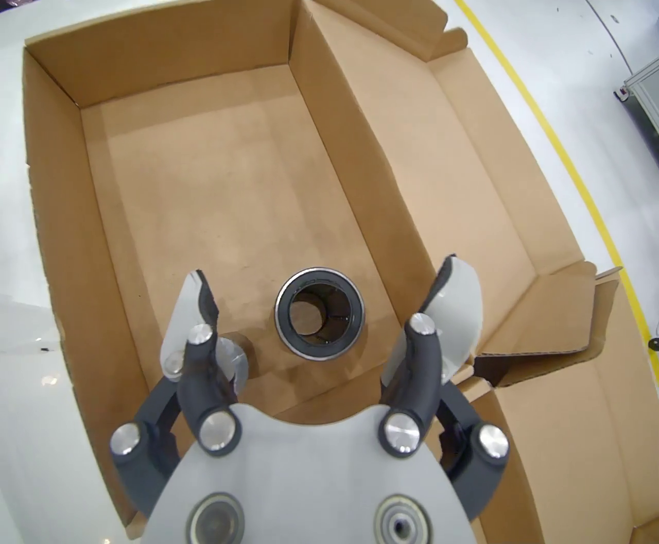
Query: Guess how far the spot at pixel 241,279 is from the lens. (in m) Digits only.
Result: 0.200
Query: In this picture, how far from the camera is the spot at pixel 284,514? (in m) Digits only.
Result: 0.045
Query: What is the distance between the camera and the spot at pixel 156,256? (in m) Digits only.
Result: 0.193
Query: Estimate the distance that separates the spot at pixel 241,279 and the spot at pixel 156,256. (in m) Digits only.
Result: 0.068
